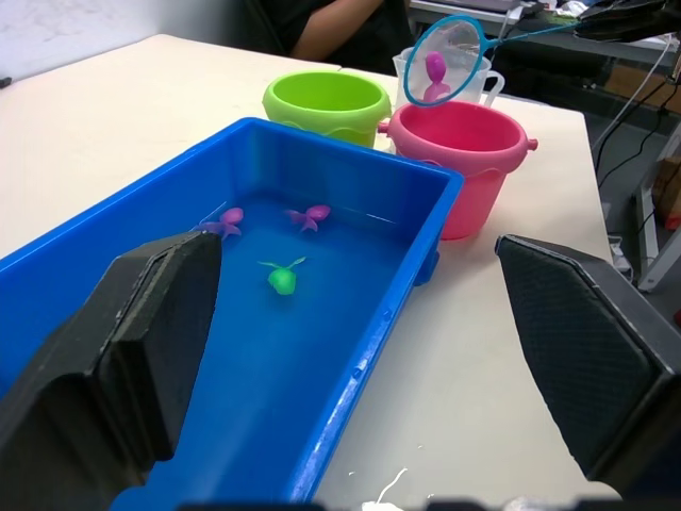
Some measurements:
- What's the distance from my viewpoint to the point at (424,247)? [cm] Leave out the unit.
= 23.6
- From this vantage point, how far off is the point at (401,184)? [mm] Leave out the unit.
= 320
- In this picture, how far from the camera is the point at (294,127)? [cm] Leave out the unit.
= 35.2
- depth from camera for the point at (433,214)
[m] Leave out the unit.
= 0.261
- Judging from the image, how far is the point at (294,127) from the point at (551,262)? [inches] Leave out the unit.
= 12.0
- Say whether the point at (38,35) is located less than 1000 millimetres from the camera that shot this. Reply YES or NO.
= YES
